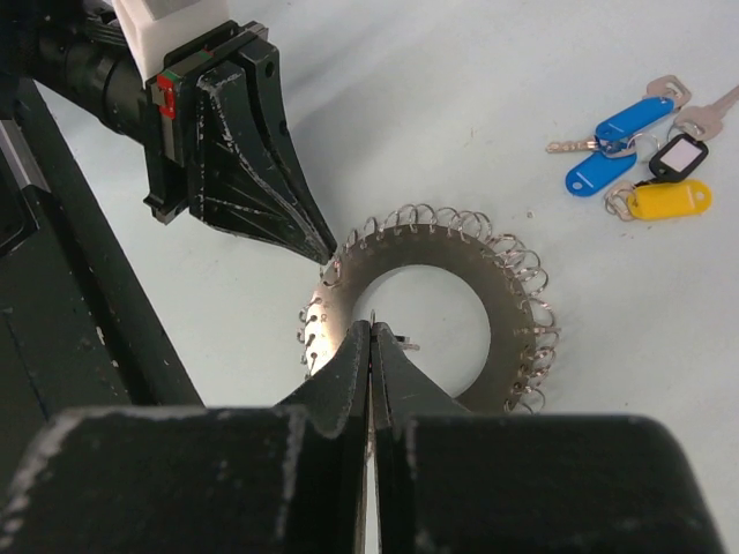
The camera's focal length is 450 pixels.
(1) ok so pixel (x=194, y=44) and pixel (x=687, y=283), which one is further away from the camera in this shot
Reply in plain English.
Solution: Pixel (x=687, y=283).
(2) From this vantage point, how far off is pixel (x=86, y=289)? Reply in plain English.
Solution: I'd estimate 13.3 inches.
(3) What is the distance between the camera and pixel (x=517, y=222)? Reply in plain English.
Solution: That's 11.3 inches.
